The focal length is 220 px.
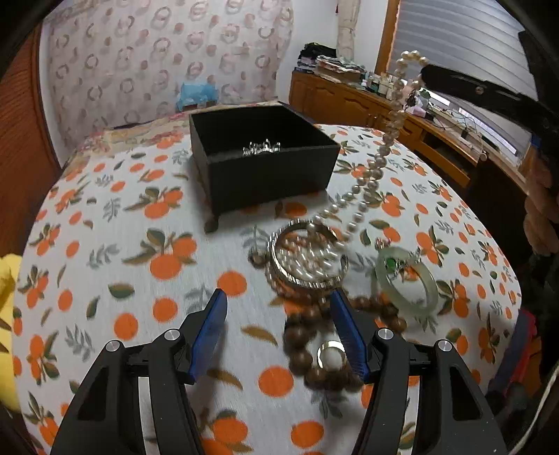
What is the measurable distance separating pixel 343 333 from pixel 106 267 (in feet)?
0.605

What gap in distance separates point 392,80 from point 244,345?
2.201 m

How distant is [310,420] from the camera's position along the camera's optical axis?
0.094 metres

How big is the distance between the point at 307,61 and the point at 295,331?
233.7 cm

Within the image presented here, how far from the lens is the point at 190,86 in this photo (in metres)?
1.465

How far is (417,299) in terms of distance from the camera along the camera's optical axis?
0.516 ft

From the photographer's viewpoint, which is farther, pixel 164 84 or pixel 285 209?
pixel 164 84

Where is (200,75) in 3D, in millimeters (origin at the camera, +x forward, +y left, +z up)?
(1437, 710, 1468)

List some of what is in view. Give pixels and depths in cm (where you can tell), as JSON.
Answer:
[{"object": "silver bangle", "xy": [307, 256]}, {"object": "jade bangle", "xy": [409, 280]}, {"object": "wooden dresser", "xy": [349, 102], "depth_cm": 136.0}, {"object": "black box", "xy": [273, 175], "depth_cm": 18.2}, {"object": "pearl necklace", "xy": [381, 158]}, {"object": "ring", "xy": [332, 352]}]

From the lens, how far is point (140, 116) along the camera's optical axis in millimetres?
1418

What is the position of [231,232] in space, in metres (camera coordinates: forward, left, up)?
(0.179, 0.040, 0.005)

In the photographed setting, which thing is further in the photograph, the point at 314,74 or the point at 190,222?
the point at 314,74

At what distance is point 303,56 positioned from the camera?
1.600 metres

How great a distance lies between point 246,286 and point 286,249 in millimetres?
42

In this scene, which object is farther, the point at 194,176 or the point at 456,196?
the point at 456,196

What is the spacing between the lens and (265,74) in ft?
5.412

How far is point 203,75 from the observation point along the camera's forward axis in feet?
4.774

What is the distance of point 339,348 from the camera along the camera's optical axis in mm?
128
